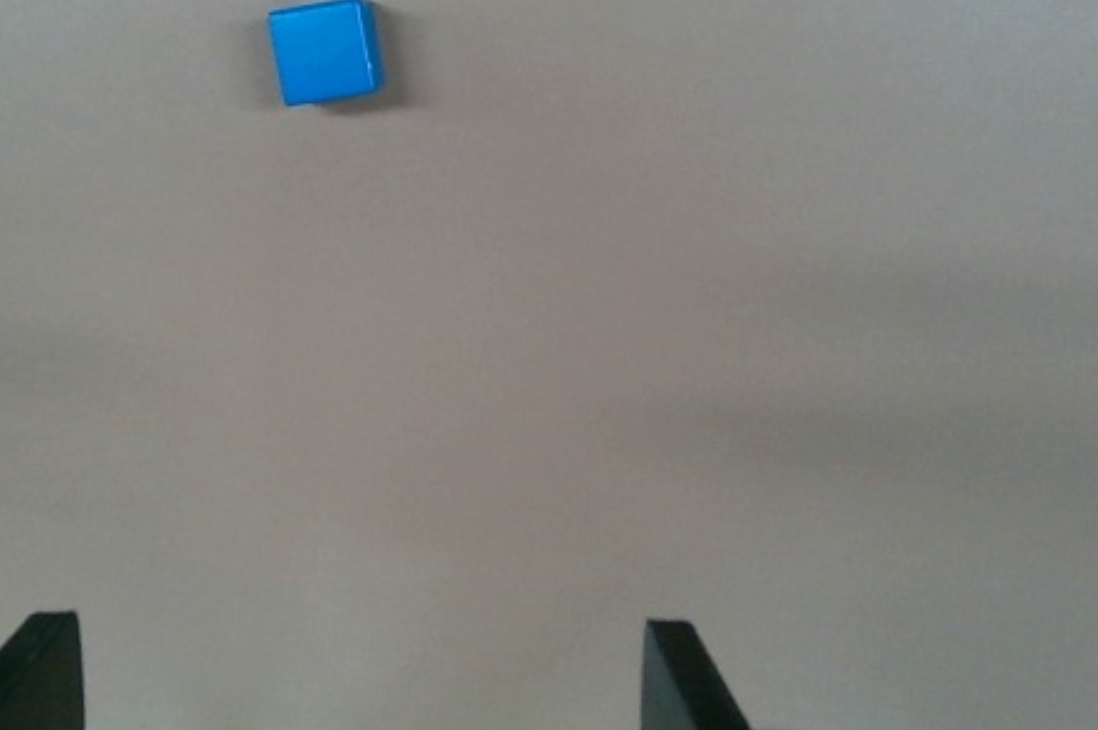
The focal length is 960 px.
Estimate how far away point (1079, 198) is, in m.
0.542
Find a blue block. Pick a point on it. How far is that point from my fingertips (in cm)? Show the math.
Where the fingertips would meet: pixel (372, 639), depth ≈ 16.4 cm
Blue block: pixel (326, 43), depth ≈ 49.8 cm
Ahead = object depth − fingertip depth = 49.8 − 16.4 = 33.4 cm
Right of the fingertips ≈ -4.6 cm
Down from the fingertips ≈ -19.0 cm
Total distance = √(ahead² + right² + down²) = √(33.4² + (-4.6)² + (-19.0)²) = 38.7 cm
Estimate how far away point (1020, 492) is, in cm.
59.3
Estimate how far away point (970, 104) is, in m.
0.532
